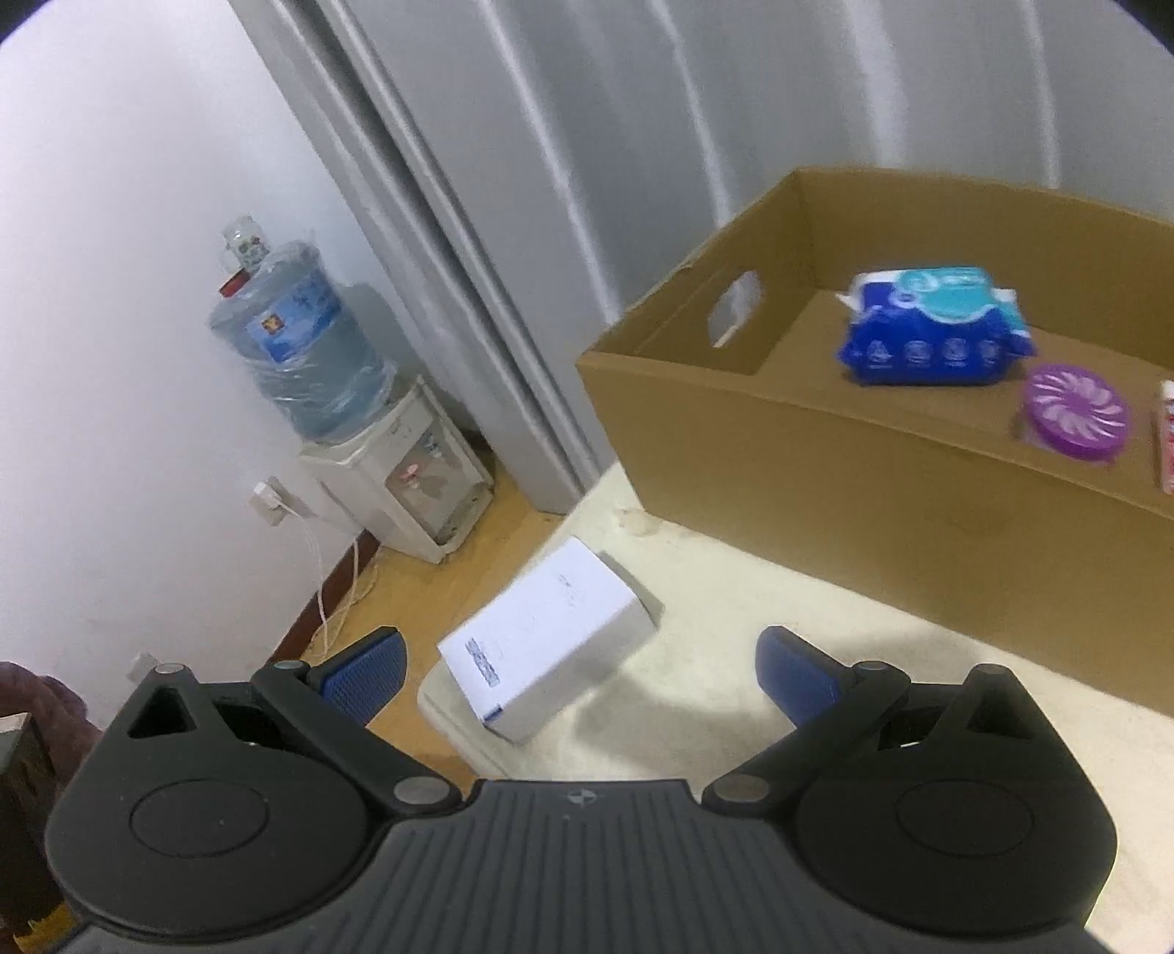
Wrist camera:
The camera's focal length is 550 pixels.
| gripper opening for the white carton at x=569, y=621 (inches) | 2.6 |
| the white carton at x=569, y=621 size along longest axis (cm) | 9.6 |
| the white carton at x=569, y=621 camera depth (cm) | 25.9 |
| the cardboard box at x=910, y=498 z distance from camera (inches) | 6.8 |
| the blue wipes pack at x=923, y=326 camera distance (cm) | 28.1 |
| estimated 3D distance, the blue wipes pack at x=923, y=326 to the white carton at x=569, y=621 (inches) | 10.9 |
